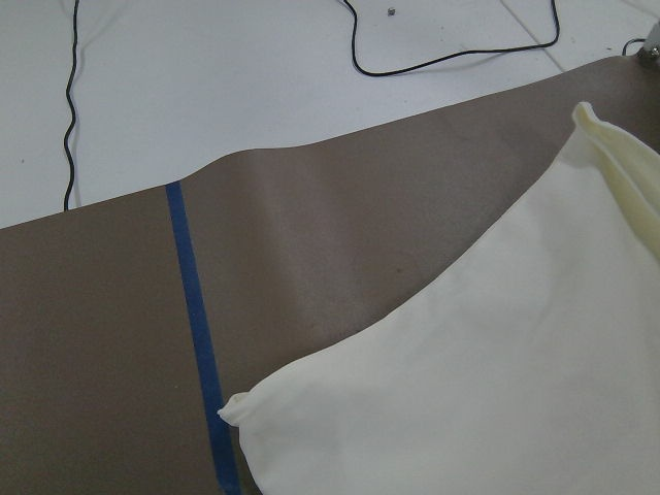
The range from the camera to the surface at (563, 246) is 292 millimetres.
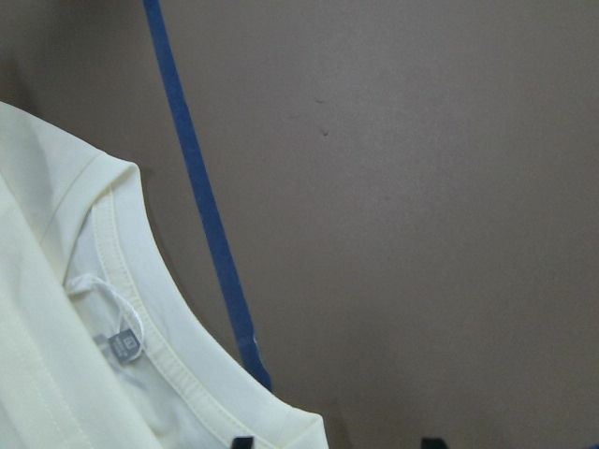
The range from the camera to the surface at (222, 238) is 226 millimetres.
